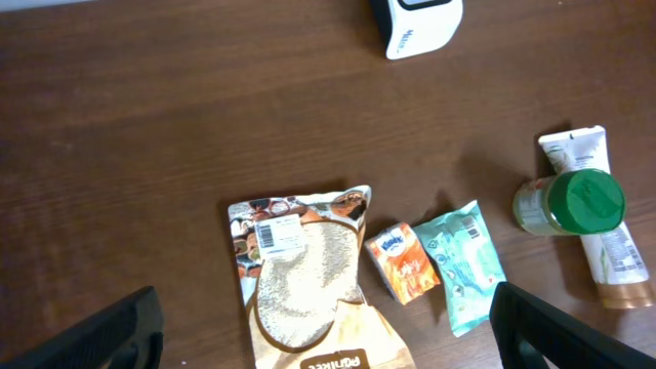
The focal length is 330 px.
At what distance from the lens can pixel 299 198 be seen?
364 mm

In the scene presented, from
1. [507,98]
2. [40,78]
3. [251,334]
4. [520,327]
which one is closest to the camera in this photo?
[520,327]

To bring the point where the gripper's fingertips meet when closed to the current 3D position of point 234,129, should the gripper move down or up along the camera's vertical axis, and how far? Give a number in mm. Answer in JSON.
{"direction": "up", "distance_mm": 98}

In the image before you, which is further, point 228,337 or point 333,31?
point 333,31

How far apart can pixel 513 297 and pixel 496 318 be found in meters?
0.012

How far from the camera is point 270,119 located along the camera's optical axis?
1.281ft

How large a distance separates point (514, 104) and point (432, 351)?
0.325 meters

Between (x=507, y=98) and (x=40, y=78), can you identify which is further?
(x=507, y=98)

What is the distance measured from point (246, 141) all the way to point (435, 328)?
0.301 metres

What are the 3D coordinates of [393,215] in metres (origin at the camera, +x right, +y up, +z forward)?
(0.075, -0.036, 0.388)

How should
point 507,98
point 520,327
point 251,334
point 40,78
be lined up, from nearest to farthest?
point 520,327, point 251,334, point 40,78, point 507,98

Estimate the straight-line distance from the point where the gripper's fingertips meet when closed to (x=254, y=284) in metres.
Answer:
0.275

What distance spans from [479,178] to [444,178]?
46 mm

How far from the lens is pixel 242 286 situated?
1.140ft

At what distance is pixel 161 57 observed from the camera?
38.7 centimetres

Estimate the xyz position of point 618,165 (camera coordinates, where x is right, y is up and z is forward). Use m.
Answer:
(0.387, 0.026, 0.439)

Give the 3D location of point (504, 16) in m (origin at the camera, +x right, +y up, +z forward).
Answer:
(0.245, 0.234, 0.458)

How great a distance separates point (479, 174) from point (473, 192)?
0.079ft

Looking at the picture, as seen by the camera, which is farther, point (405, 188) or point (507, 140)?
point (507, 140)

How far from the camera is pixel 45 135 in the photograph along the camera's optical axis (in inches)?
14.03

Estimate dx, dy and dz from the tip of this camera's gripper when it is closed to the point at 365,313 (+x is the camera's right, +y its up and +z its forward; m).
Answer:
(0.038, -0.095, 0.239)

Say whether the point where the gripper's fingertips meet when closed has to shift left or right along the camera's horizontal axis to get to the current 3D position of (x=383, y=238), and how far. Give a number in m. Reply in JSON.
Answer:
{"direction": "right", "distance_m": 0.060}

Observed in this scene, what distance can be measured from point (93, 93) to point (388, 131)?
1.120 feet

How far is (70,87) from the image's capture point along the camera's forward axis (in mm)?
368

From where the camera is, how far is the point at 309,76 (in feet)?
1.331

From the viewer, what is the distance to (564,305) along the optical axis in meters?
0.396

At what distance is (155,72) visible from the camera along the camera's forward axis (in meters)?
0.383
